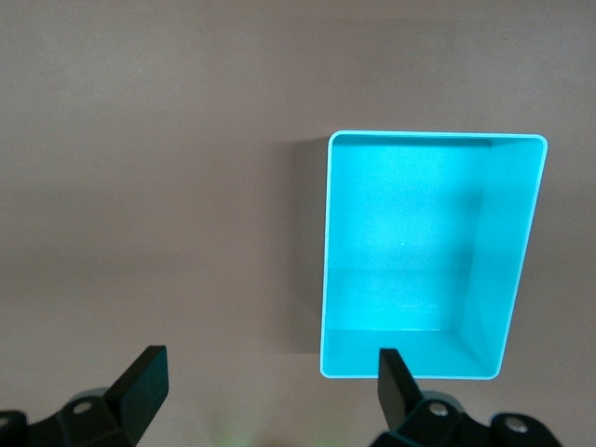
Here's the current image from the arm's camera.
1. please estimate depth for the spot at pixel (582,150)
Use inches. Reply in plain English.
Somewhere near 19.1 inches.
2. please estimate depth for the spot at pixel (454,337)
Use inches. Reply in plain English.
Somewhere near 21.5 inches.
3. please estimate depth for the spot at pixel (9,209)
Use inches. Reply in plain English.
Somewhere near 20.2 inches.
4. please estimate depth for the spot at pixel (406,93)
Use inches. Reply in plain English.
Somewhere near 18.4 inches.
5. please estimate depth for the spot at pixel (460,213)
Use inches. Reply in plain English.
Somewhere near 20.1 inches.
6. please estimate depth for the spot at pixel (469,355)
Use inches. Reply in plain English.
Somewhere near 20.0 inches.
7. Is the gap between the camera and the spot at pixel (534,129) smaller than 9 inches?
No.
